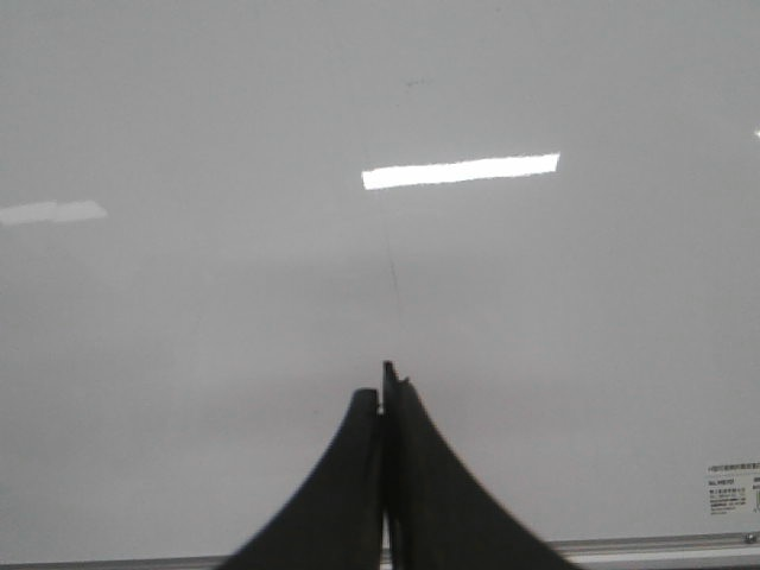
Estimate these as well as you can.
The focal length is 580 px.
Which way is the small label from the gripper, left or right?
right

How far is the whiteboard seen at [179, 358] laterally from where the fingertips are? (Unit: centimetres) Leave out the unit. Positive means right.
-11.0

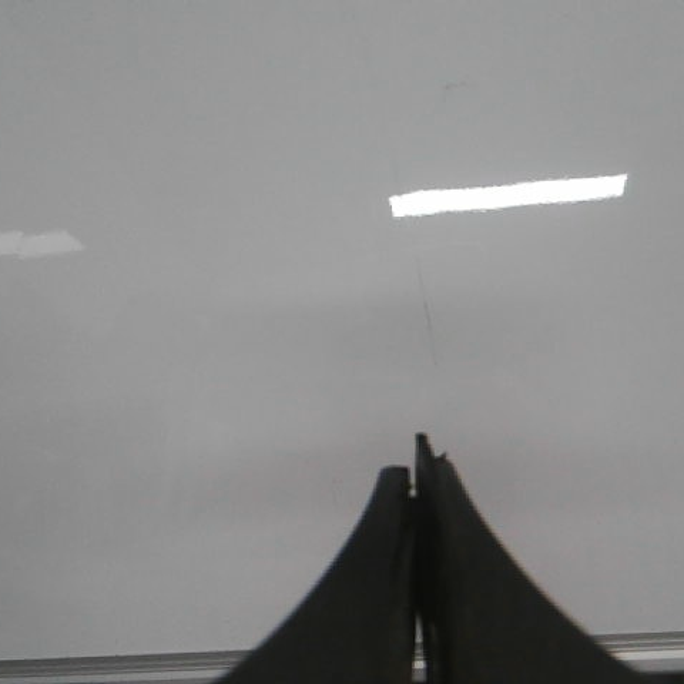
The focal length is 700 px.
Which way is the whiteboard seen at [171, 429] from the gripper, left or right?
left

